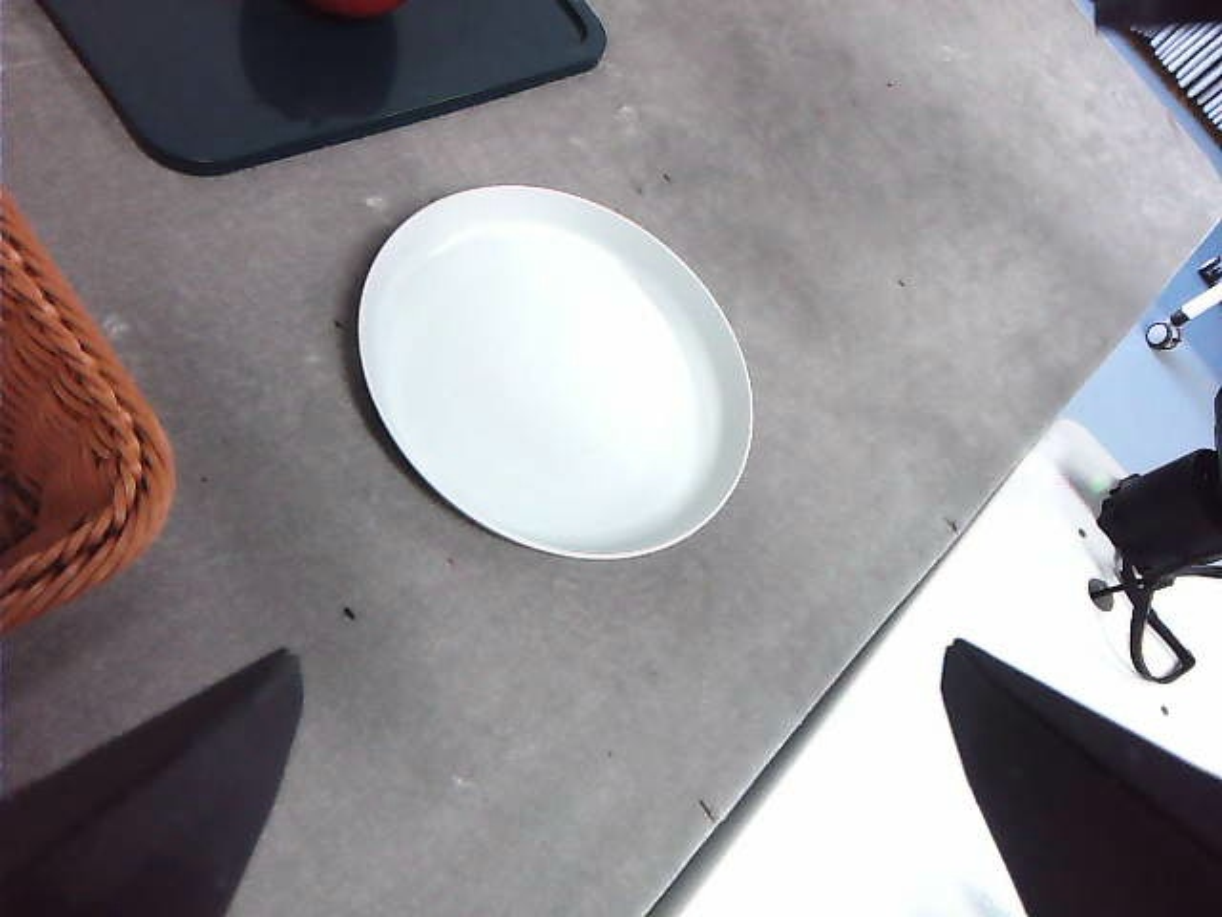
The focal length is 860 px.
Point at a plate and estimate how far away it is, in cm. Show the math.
Position in the image: (556, 369)
Opposite edges: (390, 235), (719, 509)
Size in pixels = √((719 - 390)² + (509 - 235)²) = 428 px
Physical size ≈ 18.8 cm
Depth = focal length × physical size / size in pixels = 860 × 18.8 / 428 = 37.8 cm
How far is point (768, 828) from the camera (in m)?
0.355
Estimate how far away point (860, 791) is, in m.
0.381
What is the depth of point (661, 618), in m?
0.374
